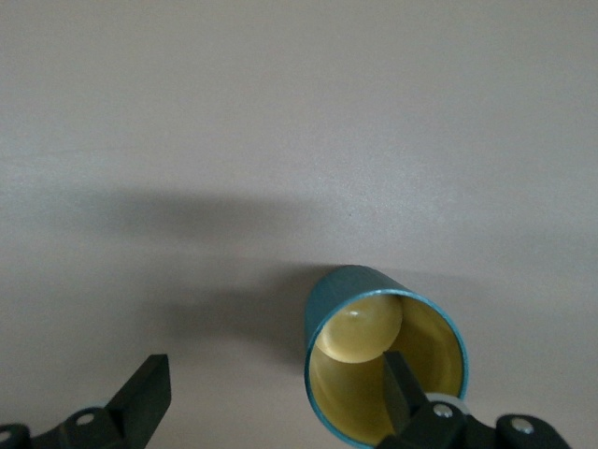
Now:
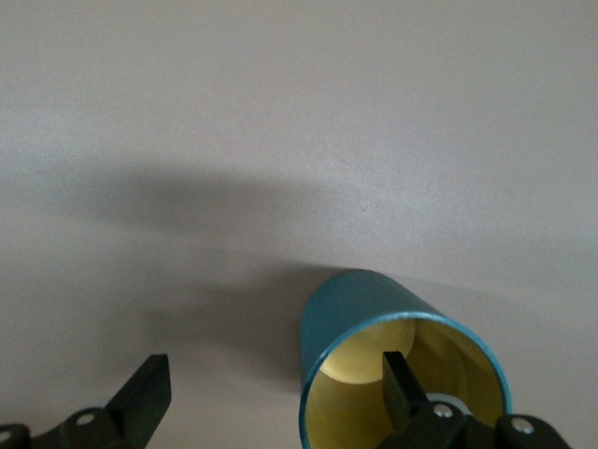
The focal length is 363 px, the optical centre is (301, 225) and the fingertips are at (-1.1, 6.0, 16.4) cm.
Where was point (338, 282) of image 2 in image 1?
[332, 277]
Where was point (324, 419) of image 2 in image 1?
[331, 392]
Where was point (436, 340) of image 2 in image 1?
[417, 318]
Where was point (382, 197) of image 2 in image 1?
[364, 203]
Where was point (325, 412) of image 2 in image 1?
[331, 387]
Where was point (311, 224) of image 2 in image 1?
[306, 230]
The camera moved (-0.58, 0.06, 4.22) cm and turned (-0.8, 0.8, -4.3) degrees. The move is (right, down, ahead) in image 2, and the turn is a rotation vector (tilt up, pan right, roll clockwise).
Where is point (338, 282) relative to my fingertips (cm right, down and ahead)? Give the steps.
Same point in image 1: (332, 277)
Lens distortion: small
Corrected for the turn = (332, 277) rotated by (0.8, -0.8, 4.3) degrees = (323, 274)
Disparity in x = 323 − 338 = -15 px
Pixels from centre = 323 − 301 = 22 px
Depth = (focal length × move right − pixels from centre × move ahead) / disparity = (363 × (-0.58) − 22 × 4.22) / (-15) = (-210.54 − 92.84) / (-15) = -303.38 / (-15) = 20.2 cm
Right of the camera = (x − centre x) × depth / focal length = (338 − 301) × 20.2 / 363 = 2.1 cm
Down from the camera = (y − centre y) × depth / focal length = (282 − 225) × 20.2 / 363 = 3.2 cm
Offset = (right, down, depth) − fingertips = (2.1, 3.2, 20.2) − (-1.1, 6.0, 16.4) = (3.2, -2.8, 3.8) cm
Would the fingertips close on that exact spot? no
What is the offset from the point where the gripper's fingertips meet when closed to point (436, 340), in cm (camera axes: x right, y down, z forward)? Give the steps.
Same point in image 1: (417, 318)
Lens distortion: small
Corrected for the turn = (417, 318) rotated by (0.8, -0.8, 4.3) degrees = (404, 320)
Disparity in x = 404 − 436 = -32 px
Pixels from centre = 404 − 301 = 103 px
Depth = (focal length × move right − pixels from centre × move ahead) / disparity = (363 × (-0.58) − 103 × 4.22) / (-32) = (-210.54 − 434.66) / (-32) = -645.2 / (-32) = 20.2 cm
Right of the camera = (x − centre x) × depth / focal length = (436 − 301) × 20.2 / 363 = 7.5 cm
Down from the camera = (y − centre y) × depth / focal length = (340 − 225) × 20.2 / 363 = 6.4 cm
Offset = (right, down, depth) − fingertips = (7.5, 6.4, 20.2) − (-1.1, 6.0, 16.4) = (8.6, 0.4, 3.8) cm
Would the fingertips close on that exact spot? no
